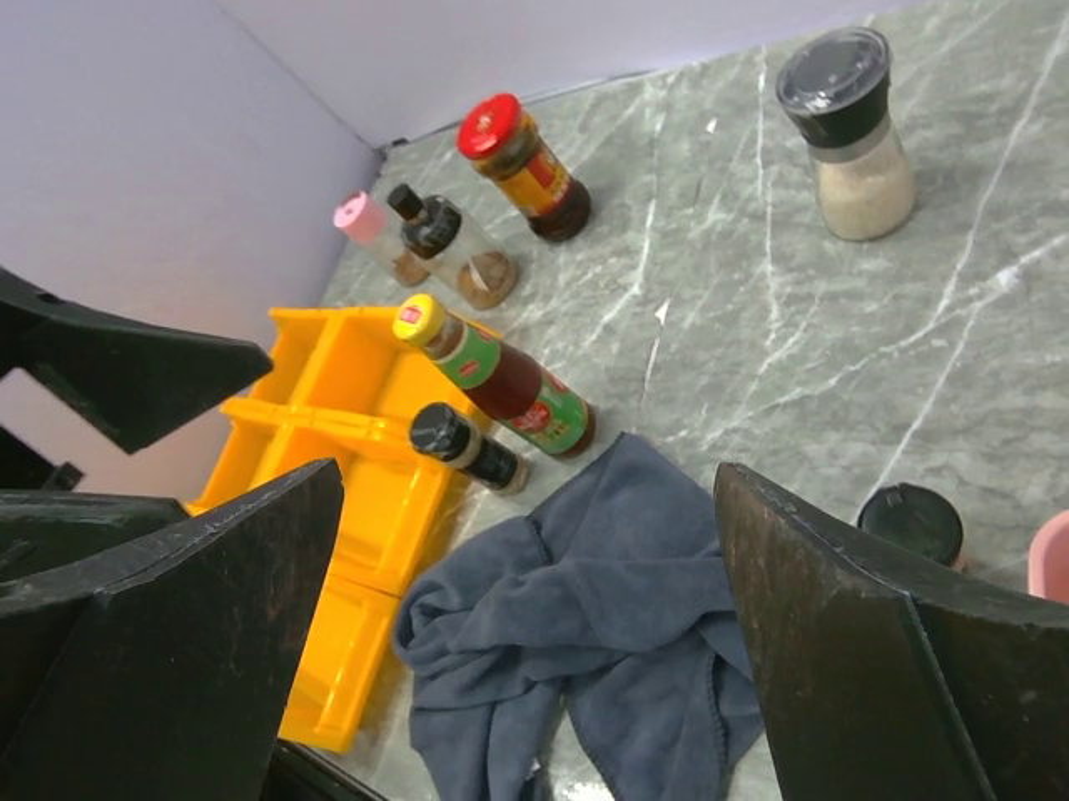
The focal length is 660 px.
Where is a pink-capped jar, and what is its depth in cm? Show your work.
Pixel: (361, 217)
Edges: (345, 202), (426, 276)
Span in the image = √((426 − 345)² + (276 − 202)²) = 110 px
Physical span ≈ 11.5 cm
Depth = focal length × physical span ÷ span in the image = 660 × 11.5 ÷ 110 = 69.0 cm
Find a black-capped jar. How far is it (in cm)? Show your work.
Pixel: (443, 434)
Edges: (459, 471), (479, 431)
Span in the image = √((479 − 459)² + (471 − 431)²) = 45 px
Physical span ≈ 3.4 cm
Depth = focal length × physical span ÷ span in the image = 660 × 3.4 ÷ 45 = 49.9 cm
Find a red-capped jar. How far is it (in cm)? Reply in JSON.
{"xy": [498, 137], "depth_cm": 53.9}
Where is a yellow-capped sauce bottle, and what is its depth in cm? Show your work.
Pixel: (518, 392)
Edges: (474, 401), (516, 349)
Span in the image = √((516 − 474)² + (401 − 349)²) = 67 px
Physical span ≈ 4.5 cm
Depth = focal length × physical span ÷ span in the image = 660 × 4.5 ÷ 67 = 44.3 cm
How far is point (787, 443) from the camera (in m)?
0.436
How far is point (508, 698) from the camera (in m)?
0.451
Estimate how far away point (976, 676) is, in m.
0.058
